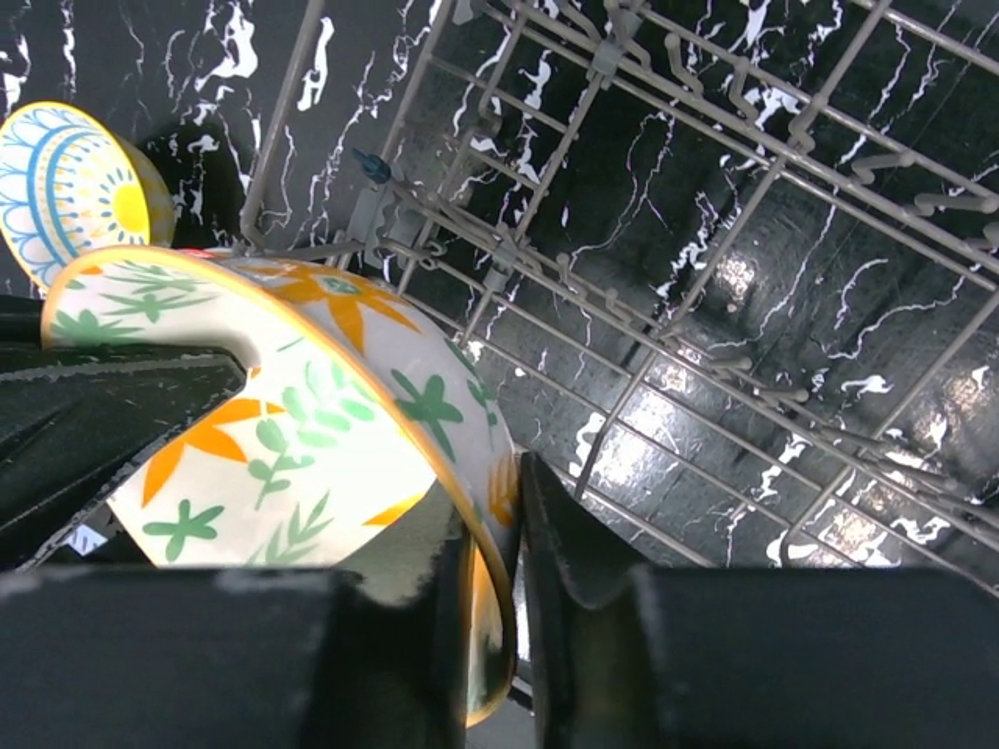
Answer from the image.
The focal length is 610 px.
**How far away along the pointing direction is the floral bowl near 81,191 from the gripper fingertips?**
0.277 meters

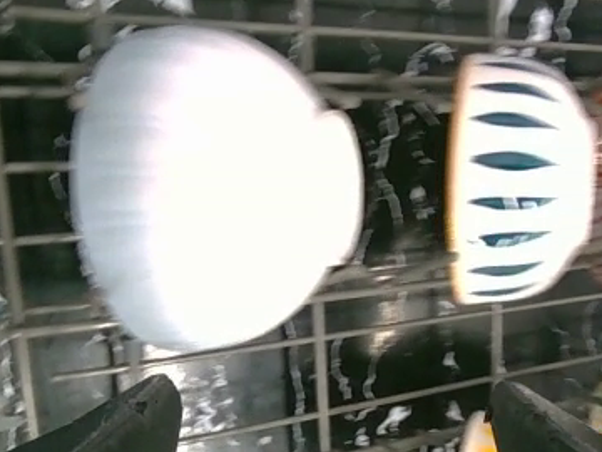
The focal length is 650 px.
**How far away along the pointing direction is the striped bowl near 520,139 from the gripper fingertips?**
0.124 meters

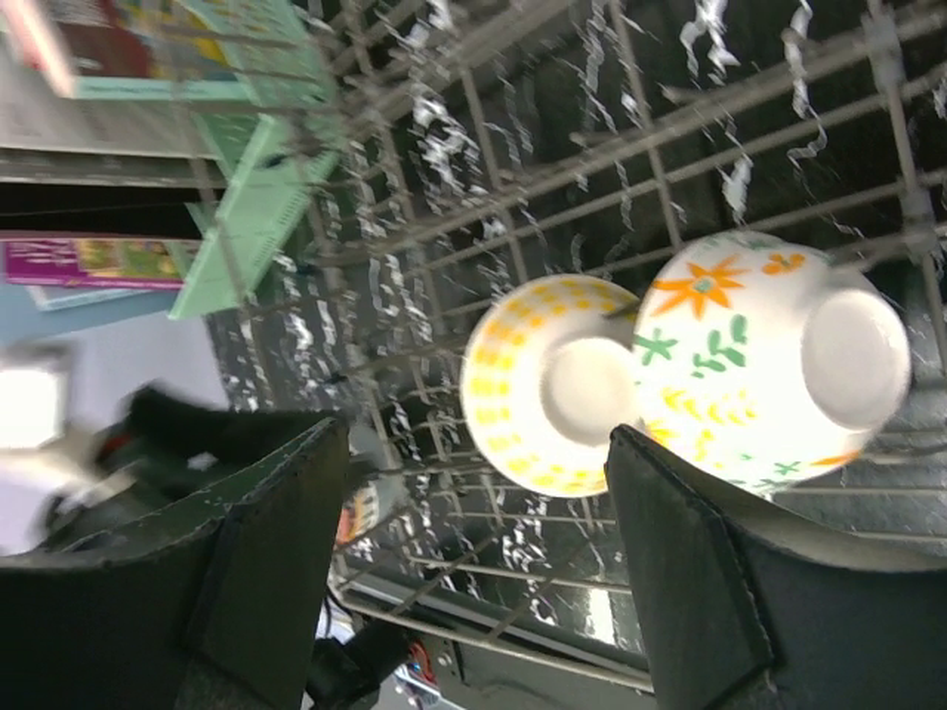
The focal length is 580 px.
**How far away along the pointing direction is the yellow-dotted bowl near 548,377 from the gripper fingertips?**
0.088 meters

